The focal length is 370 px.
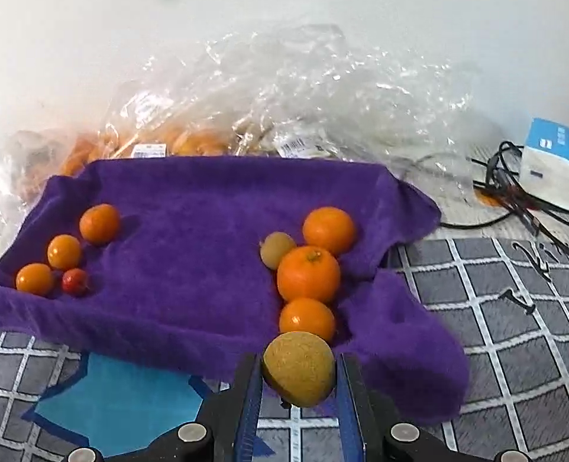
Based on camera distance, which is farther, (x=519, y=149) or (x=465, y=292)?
(x=519, y=149)

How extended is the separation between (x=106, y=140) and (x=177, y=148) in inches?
4.67

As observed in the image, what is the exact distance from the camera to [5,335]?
0.237 m

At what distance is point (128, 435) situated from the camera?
0.176m

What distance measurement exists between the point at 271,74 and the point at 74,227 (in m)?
0.279

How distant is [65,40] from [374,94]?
44.3cm

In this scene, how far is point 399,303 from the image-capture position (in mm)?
199

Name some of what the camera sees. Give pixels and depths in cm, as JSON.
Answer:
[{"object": "grey checked cloth", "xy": [556, 342], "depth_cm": 18.9}, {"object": "small red fruit", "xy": [75, 280], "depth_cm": 25.4}, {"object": "blue-white box", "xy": [558, 171], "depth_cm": 30.4}, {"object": "small yellow-brown fruit", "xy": [278, 249], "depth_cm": 25.9}]

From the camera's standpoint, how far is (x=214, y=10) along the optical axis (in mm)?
396

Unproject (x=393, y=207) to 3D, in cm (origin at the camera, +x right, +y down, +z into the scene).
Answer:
(8.4, -1.9, 27.4)

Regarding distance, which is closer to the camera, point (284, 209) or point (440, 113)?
point (284, 209)

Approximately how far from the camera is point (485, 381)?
182mm

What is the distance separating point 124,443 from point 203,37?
44.8cm

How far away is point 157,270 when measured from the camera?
27.9 cm

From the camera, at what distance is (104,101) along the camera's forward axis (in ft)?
1.551

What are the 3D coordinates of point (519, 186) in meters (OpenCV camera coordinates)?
(0.254, -0.055, 0.337)

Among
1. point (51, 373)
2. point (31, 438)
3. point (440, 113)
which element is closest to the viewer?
point (31, 438)

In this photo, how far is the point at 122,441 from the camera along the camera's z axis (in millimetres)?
173
